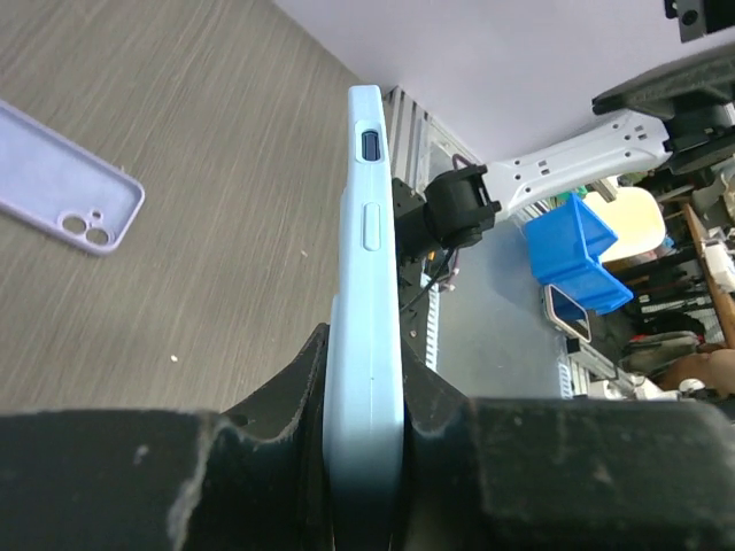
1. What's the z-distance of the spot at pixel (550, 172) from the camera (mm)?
Roughly 491 mm
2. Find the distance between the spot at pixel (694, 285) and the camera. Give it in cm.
Roughly 342.8 cm
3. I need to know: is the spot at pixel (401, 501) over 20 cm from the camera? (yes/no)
No
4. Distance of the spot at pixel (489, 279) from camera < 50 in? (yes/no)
Yes
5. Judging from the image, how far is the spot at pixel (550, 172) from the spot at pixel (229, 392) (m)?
Roughly 0.398 m
